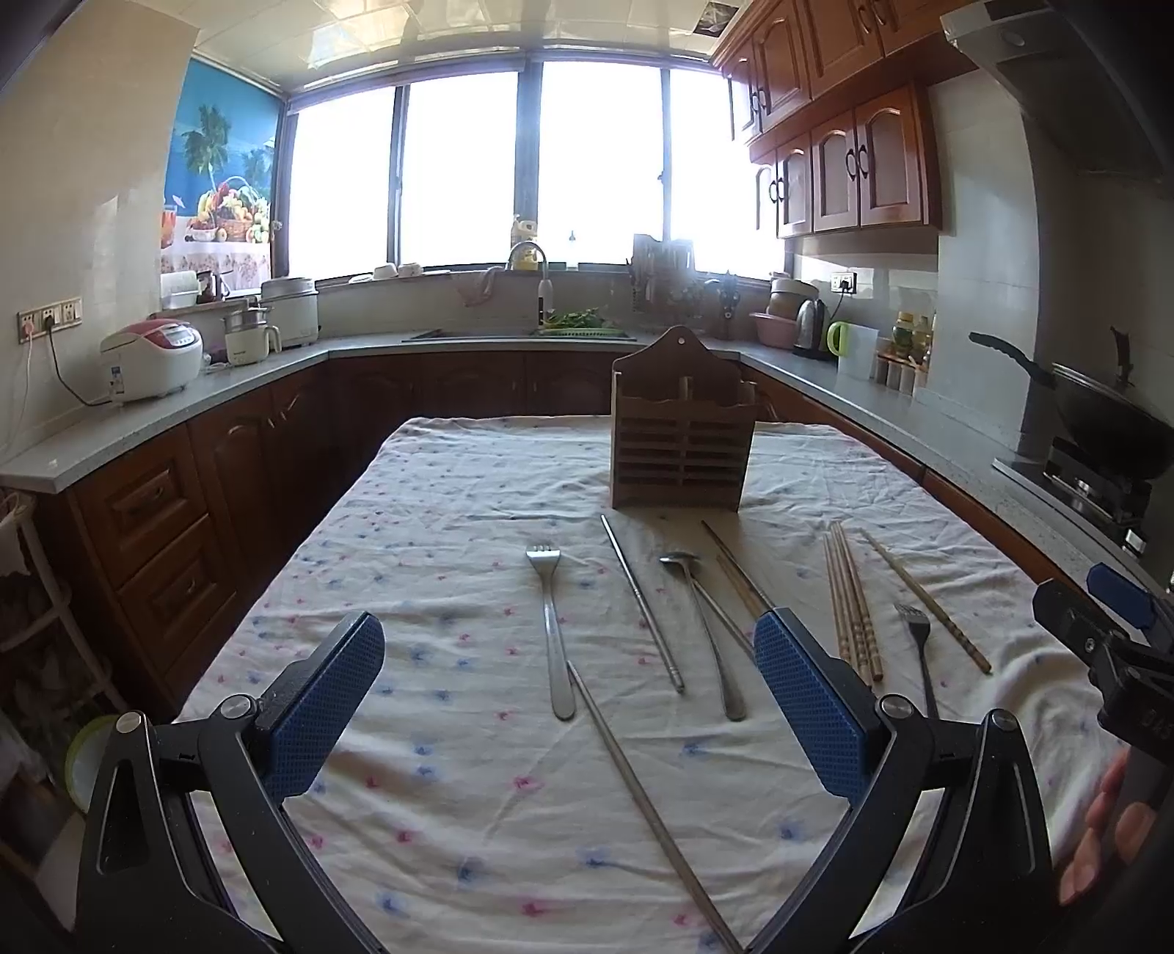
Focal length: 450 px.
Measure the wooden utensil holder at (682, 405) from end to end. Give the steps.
Physical size ≈ 19.3 cm
Edges: (682, 506), (686, 328)
Size in pixels = √((686 - 682)² + (506 - 328)²) = 178 px
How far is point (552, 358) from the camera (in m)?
1.420
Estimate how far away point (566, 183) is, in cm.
181.1
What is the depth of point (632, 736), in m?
0.219
